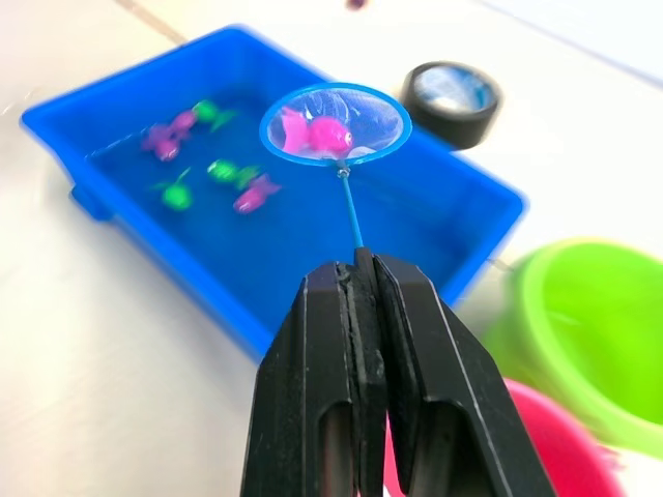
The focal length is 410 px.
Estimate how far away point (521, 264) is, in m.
0.232
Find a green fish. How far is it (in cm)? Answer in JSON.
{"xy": [205, 111], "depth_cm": 35.5}
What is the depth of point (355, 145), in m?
0.201
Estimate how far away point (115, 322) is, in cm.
27.0
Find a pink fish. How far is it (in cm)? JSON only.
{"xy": [261, 188], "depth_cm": 32.2}
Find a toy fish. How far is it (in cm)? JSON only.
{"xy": [325, 135], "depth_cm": 20.6}
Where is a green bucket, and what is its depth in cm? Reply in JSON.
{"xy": [578, 331], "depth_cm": 26.6}
